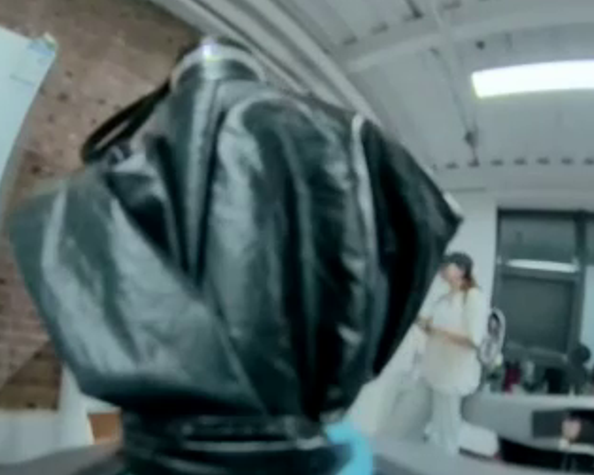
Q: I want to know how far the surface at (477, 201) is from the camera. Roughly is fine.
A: 297 centimeters
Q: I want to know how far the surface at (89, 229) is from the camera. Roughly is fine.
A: 6 centimeters
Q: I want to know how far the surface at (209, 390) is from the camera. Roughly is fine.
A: 5 centimeters
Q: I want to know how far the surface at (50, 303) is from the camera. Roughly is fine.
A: 5 centimeters
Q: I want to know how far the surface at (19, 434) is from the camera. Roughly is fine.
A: 65 centimeters
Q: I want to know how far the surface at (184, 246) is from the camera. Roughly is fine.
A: 7 centimeters
